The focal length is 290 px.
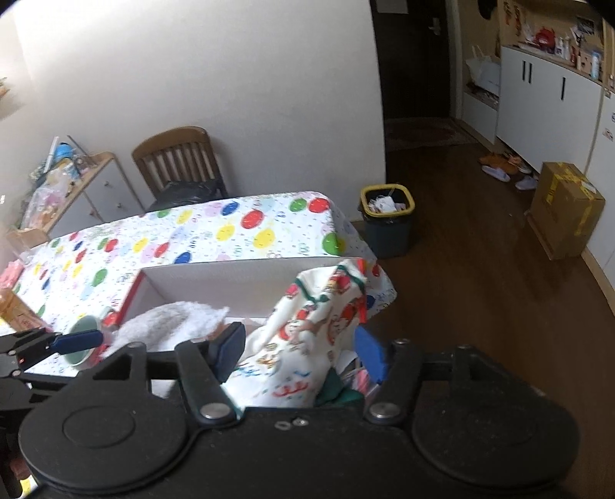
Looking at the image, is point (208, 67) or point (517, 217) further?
point (517, 217)

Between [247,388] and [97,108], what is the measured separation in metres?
1.384

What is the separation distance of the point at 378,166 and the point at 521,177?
129.8 cm

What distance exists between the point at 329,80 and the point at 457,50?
1886mm

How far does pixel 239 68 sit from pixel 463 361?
1.147m

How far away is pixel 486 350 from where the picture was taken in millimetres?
897

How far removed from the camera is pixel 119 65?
2.586 ft

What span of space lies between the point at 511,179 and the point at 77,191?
2.508 m

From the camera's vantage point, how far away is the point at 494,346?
0.895 meters

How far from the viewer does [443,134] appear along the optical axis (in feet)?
6.891

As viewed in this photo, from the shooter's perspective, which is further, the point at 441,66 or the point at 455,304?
the point at 441,66

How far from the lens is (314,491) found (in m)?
0.038

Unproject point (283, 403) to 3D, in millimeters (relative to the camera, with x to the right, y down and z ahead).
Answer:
(-11, 79, 146)

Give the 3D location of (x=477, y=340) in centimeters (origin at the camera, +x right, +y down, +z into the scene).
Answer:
(68.0, 30.6, 93.3)

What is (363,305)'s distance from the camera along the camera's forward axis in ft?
0.739

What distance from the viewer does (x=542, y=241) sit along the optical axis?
1.129m

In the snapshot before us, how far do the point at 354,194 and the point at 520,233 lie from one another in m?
0.972

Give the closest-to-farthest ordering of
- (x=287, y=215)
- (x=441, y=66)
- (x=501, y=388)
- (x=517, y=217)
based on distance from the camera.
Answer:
1. (x=501, y=388)
2. (x=287, y=215)
3. (x=517, y=217)
4. (x=441, y=66)

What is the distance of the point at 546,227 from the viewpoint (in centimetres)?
108.2

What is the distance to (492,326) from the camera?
95.3 cm

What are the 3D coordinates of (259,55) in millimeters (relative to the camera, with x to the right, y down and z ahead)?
(-160, -767, 849)

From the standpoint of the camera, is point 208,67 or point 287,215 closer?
point 287,215

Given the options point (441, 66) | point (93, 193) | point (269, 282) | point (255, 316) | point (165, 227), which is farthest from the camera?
point (441, 66)
